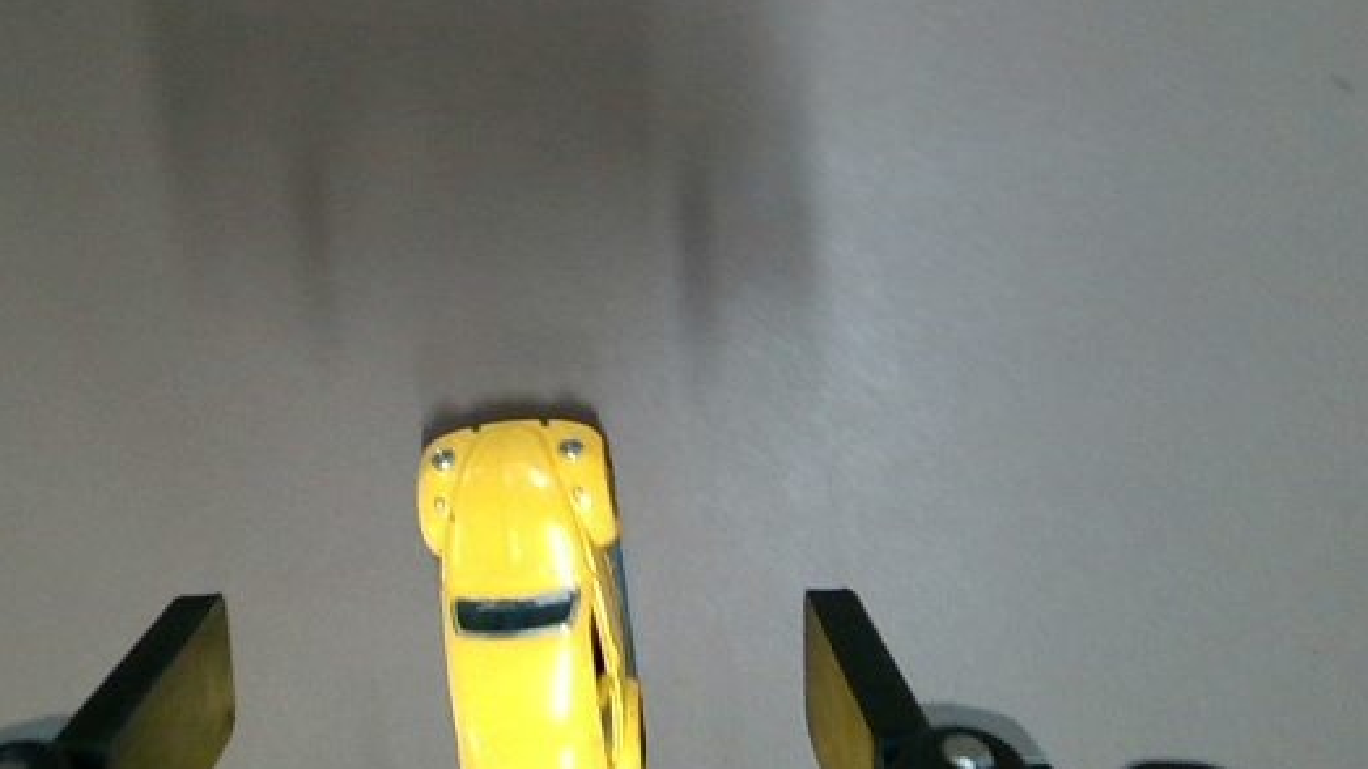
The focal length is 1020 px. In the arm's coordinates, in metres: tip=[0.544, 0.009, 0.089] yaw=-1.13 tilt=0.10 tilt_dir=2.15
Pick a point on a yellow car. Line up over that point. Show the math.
Yellow car: at (513, 490)
Going straight down, the gripper lands at: (564, 472)
Gap right in the picture ≈ -0.011 m
Gap up in the picture ≈ -0.002 m
Picture right, in the arm's axes = (cos(yaw), sin(yaw)) = (cos(-1.13), sin(-1.13)) = (0.427, -0.904)
Picture up, in the arm's axes = (-sin(yaw), cos(yaw)) = (0.904, 0.427)
Move = gap right × picture right + gap up × picture up = -0.011 × (0.427, -0.904) + (-0.002) × (0.904, 0.427) = (-0.007, 0.009) m
Goal = tip + move = (0.544, 0.009) + (-0.007, 0.009) = (0.537, 0.018) m
Length of the move = √((-0.007)² + 0.009²) = 0.011 m
Already lined up (within 0.02 m)? 0.011 < 0.02, so yes
